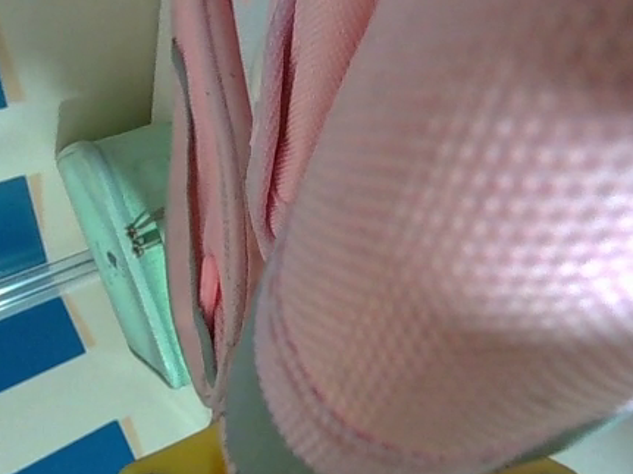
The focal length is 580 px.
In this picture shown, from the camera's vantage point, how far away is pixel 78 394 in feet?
2.768

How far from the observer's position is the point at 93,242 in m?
0.650

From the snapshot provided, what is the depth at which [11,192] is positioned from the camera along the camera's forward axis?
681 millimetres

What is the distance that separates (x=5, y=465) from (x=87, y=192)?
17.18 inches

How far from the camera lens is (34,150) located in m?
0.632

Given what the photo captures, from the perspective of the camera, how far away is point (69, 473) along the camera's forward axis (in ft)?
2.627

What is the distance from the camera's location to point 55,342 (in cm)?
86.4

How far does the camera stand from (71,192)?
0.656 meters

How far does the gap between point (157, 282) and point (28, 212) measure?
0.309 m

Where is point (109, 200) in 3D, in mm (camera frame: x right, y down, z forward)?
(-181, -33, 510)

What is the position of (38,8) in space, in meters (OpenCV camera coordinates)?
(-0.230, -0.190, 0.473)

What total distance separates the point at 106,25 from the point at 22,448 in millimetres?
584

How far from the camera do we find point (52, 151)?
0.649 m

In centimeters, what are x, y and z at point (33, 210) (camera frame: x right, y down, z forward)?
(-35.6, -3.4, 73.6)

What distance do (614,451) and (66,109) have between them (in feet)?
1.872

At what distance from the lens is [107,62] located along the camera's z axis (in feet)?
1.866
